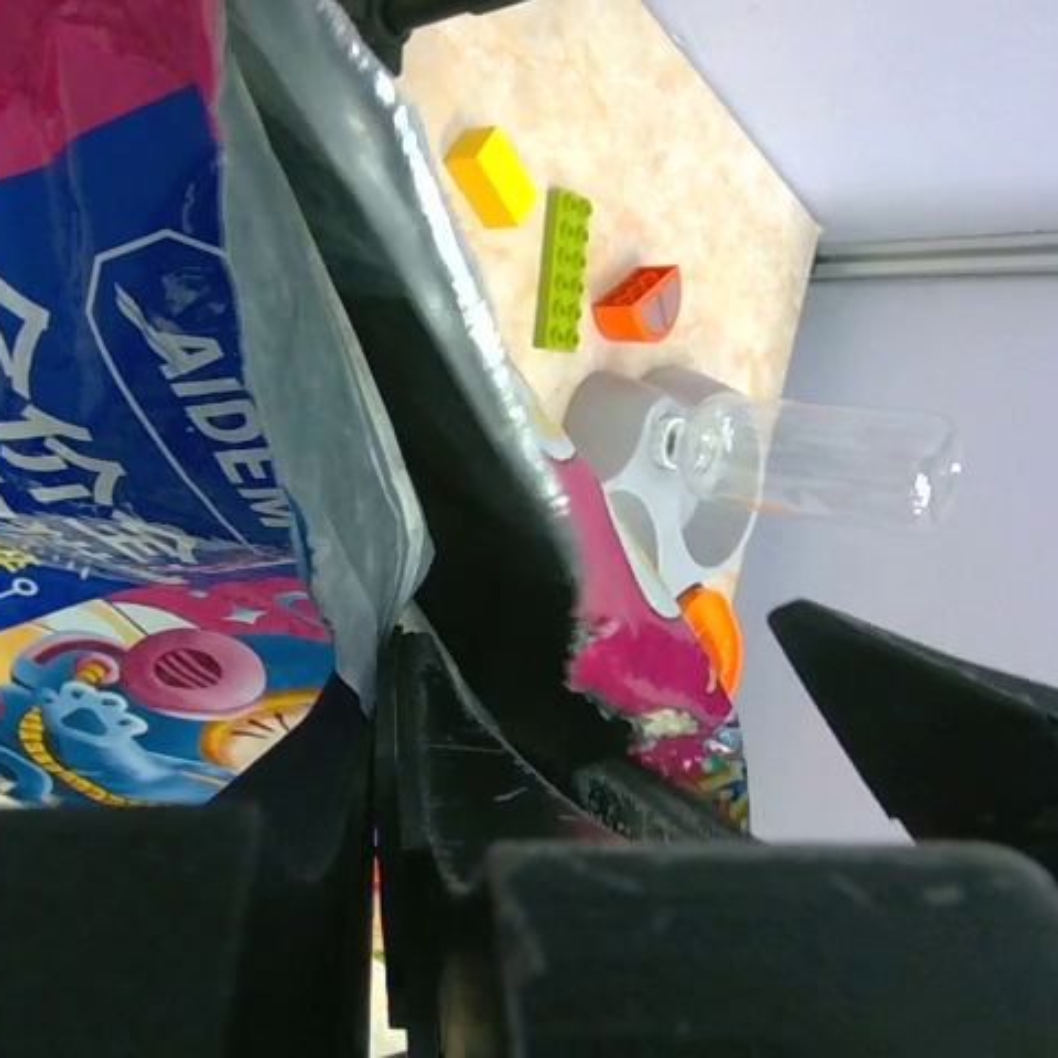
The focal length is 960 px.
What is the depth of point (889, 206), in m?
0.807
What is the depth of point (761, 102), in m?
0.709
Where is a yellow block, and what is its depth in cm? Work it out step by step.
Pixel: (483, 159)
Opposite edges: (465, 135), (521, 220)
Size in the image = √((521 - 465)² + (220 - 135)²) = 102 px
Real size ≈ 5.5 cm
Distance = focal length × real size / size in the image = 960 × 5.5 / 102 = 51.8 cm
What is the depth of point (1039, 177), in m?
0.715
